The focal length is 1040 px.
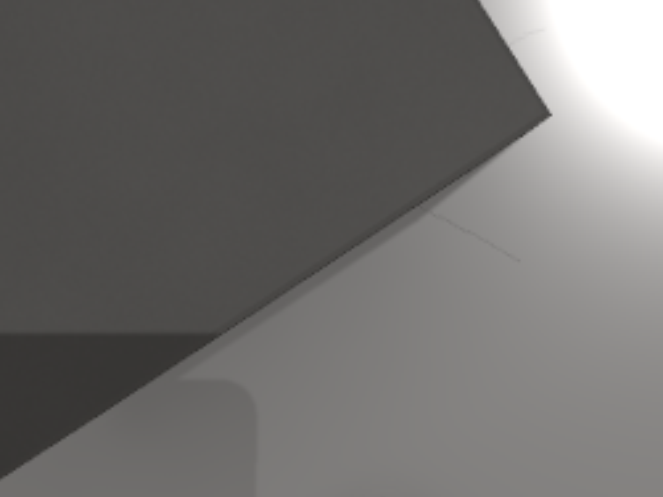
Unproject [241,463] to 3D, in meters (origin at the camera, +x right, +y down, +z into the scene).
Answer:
(-0.017, 0.040, 0.197)

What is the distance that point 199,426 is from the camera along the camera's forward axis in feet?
0.65

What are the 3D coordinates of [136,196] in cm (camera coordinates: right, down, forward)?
(-2.5, -0.6, 13.7)

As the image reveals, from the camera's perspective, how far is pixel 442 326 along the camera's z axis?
0.19 m

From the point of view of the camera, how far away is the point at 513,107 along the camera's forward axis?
130mm

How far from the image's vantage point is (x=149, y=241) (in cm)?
13.7

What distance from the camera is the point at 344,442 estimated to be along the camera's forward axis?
194mm

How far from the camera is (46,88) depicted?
0.14 m

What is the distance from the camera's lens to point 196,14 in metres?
0.13

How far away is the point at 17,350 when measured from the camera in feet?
0.46
